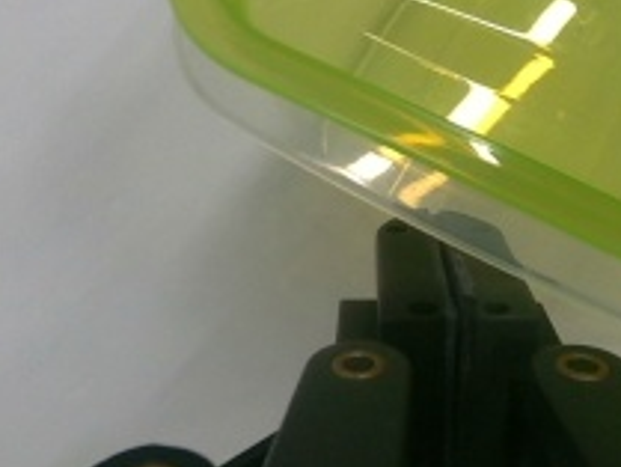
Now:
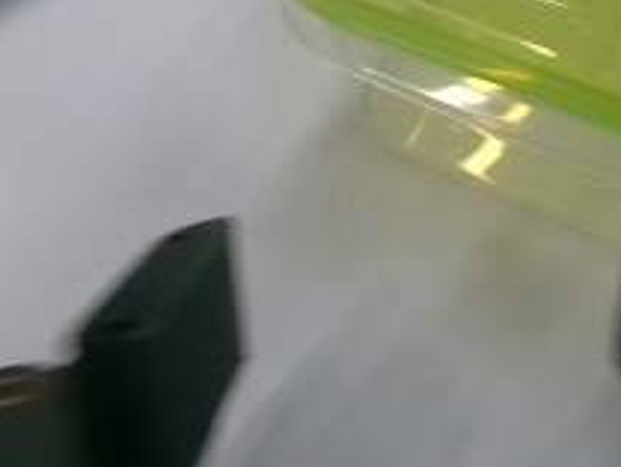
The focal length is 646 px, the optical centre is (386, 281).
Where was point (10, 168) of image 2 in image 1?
[103, 0]
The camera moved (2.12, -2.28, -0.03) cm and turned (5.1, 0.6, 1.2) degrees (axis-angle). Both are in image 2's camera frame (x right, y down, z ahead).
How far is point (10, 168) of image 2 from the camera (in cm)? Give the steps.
Same point in image 1: (103, 0)
Lens distortion: small
With the camera's turn undone = (103, 0) rotated by (-5.1, -0.6, -1.2) degrees = (99, 71)
Parallax in y = 71 - 168 = -97 px
Pixels from centre = 71 - 281 = -210 px
Depth = (focal length × move down - pixels from centre × move ahead) / parallax = (646 × (-2.28) - (-210) × (-0.03)) / (-97) = (-1472.88 - 6.3) / (-97) = -1479.18 / (-97) = 15.2 cm
